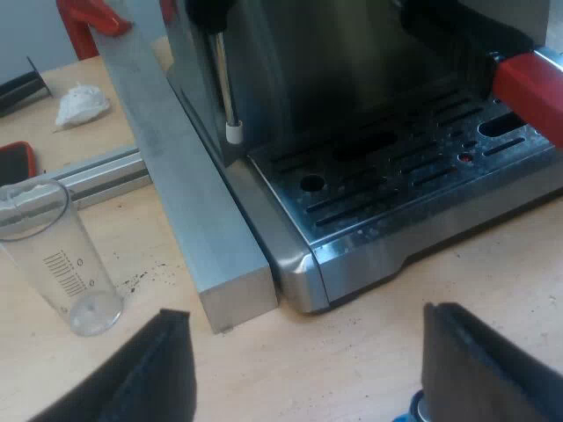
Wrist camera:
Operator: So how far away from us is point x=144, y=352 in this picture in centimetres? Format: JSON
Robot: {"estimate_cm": 9.5}
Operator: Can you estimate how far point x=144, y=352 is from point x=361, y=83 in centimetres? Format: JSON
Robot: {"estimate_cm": 37.5}
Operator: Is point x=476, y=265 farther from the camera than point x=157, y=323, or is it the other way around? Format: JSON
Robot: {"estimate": "point x=476, y=265"}
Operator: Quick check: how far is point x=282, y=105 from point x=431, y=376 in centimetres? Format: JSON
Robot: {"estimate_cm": 32.7}
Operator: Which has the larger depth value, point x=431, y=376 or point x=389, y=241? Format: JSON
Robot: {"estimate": "point x=389, y=241"}
